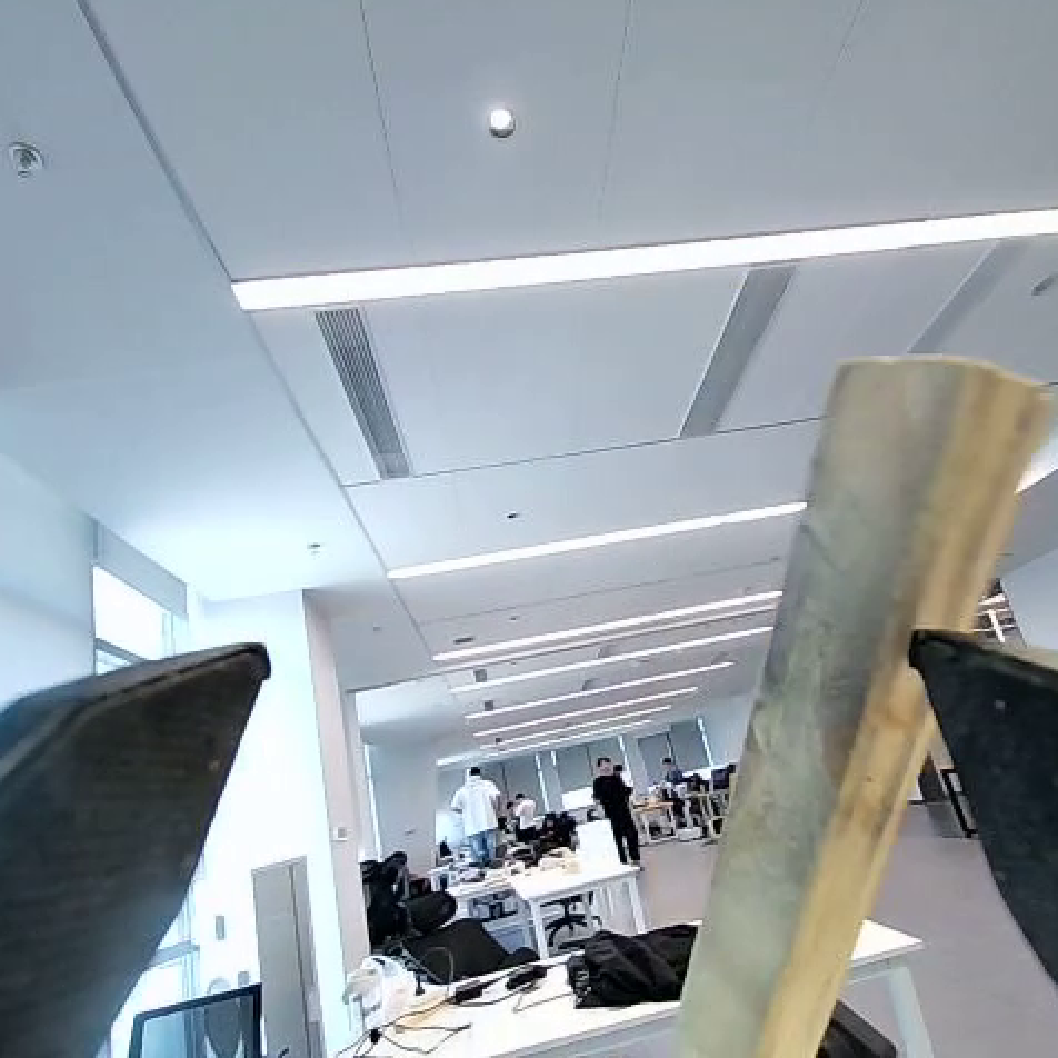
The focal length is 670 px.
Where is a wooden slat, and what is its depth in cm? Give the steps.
Pixel: (930, 436)
Endpoints: (762, 685), (928, 740)
Size in the image = √((928 - 762)² + (740 - 685)²) = 175 px
Physical size ≈ 2.9 cm
Distance = focal length × physical size / size in the image = 670 × 2.9 / 175 = 11.1 cm
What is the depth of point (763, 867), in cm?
12.6
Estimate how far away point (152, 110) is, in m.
1.353
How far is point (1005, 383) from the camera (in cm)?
10.7
